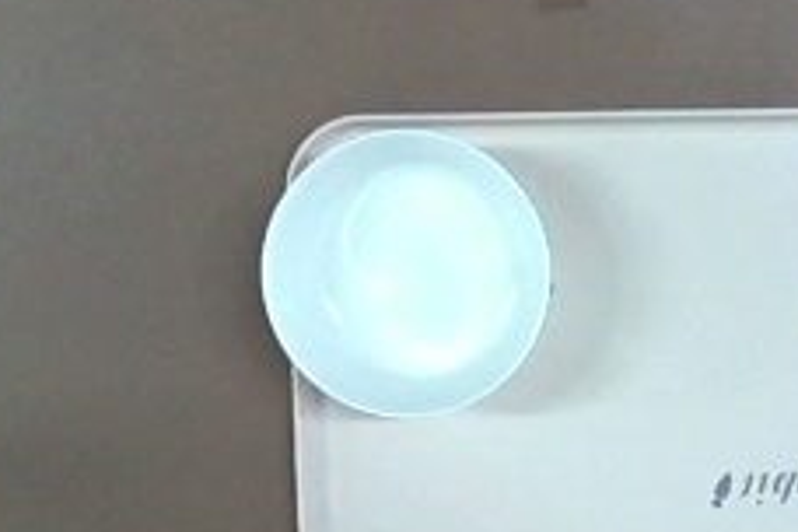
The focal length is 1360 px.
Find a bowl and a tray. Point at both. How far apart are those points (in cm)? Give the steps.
Bowl: pixel (404, 271), depth ≈ 59.8 cm
Tray: pixel (778, 355), depth ≈ 61.9 cm
Difference in the image plane ≈ 17.2 cm
Depth difference = 61.9 - 59.8 = 2.1 cm
Total distance = √(difference in the image plane² + depth difference²) = √(17.2² + 2.1²) = 17.3 cm
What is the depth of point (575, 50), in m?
0.61
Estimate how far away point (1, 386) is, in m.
0.62
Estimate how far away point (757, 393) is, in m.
0.62
